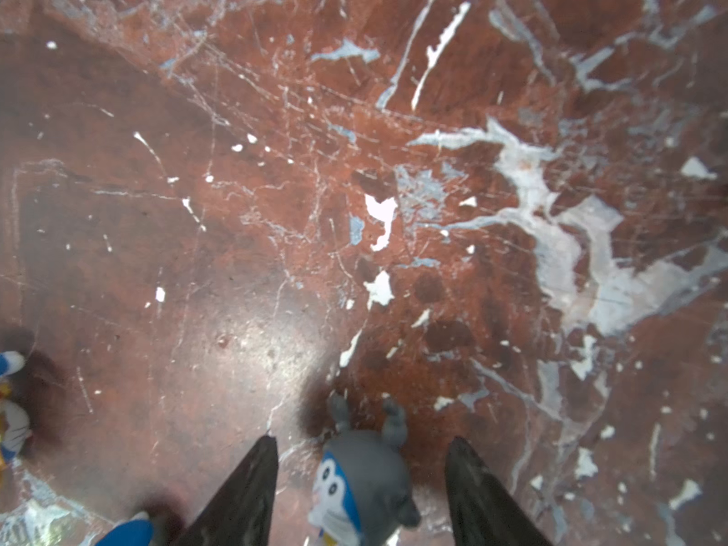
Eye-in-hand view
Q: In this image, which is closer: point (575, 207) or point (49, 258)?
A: point (575, 207)
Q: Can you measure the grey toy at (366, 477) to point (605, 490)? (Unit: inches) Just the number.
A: 3.0
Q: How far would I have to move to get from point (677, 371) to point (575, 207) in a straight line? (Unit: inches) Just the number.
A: 2.1
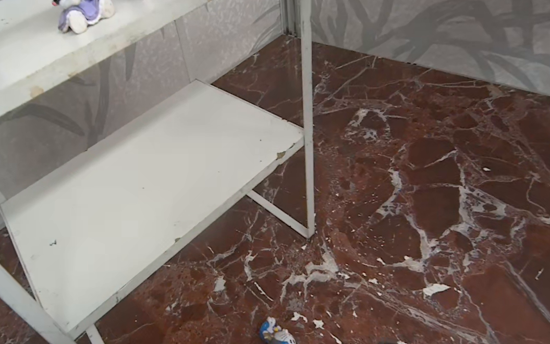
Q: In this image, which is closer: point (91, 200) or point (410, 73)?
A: point (91, 200)
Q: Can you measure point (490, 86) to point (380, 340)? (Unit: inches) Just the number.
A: 19.0
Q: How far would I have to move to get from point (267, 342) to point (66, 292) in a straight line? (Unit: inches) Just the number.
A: 8.5
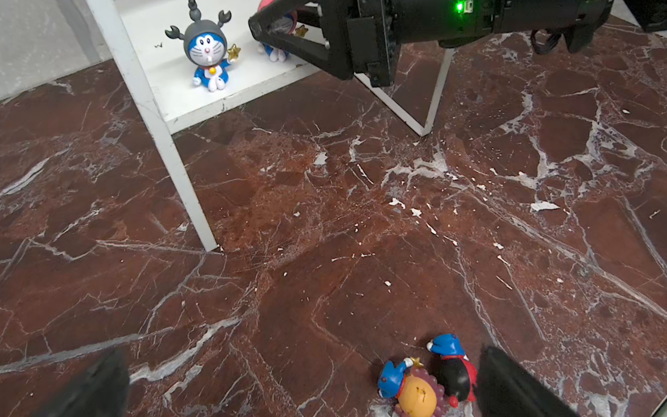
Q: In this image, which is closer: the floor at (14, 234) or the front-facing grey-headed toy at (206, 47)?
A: front-facing grey-headed toy
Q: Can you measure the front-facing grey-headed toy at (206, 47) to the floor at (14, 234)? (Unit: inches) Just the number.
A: 13.0
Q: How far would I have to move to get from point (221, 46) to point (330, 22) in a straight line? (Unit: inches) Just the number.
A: 3.1
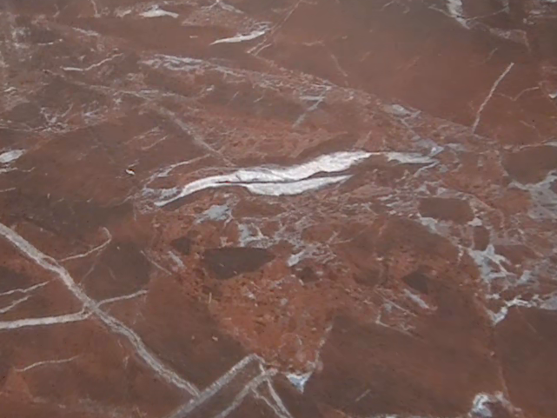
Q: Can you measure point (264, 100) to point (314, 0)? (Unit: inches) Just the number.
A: 3.9
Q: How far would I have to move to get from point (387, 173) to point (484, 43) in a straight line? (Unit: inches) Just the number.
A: 4.6
